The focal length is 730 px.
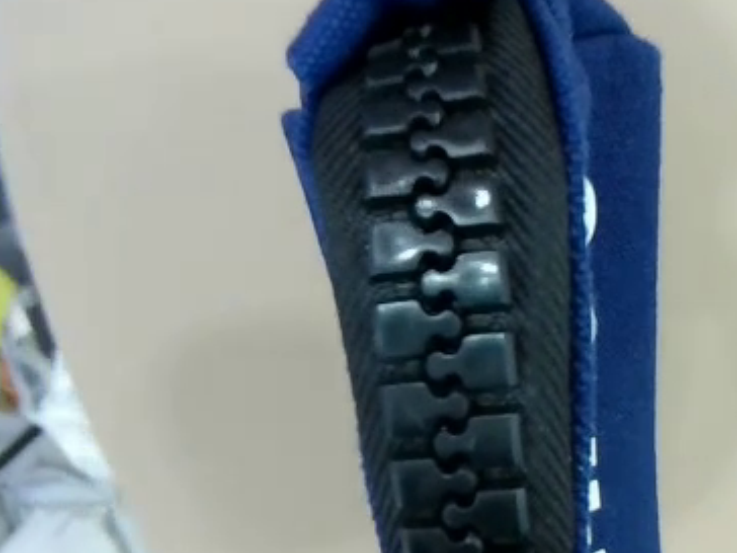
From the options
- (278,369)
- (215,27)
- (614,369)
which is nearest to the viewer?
(614,369)

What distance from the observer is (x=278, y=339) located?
0.952ft

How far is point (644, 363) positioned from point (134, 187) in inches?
8.28

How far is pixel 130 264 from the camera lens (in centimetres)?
29.5

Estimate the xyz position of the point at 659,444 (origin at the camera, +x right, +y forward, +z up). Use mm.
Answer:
(113, 265, -64)

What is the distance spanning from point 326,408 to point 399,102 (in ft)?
0.763

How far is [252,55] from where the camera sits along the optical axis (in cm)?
25.5

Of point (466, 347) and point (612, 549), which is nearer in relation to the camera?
point (466, 347)

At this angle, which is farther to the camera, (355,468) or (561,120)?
(355,468)

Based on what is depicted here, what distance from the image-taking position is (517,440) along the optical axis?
70 millimetres

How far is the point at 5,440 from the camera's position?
4.950ft

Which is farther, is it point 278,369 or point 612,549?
point 278,369

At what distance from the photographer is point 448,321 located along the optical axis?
71mm

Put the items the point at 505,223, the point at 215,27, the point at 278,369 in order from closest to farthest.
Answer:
the point at 505,223 < the point at 215,27 < the point at 278,369

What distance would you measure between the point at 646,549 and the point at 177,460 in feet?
0.752

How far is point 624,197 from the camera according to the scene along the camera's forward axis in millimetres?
138

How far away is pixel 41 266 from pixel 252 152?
0.383 ft

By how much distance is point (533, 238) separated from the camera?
7.1cm

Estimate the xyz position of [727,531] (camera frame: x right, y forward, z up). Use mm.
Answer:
(150, 270, -106)

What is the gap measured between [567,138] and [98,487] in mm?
1666

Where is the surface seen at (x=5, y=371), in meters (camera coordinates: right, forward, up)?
(-0.717, 1.317, -0.164)

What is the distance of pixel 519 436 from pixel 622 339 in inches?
3.44

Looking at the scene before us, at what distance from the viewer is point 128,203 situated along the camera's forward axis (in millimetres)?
287
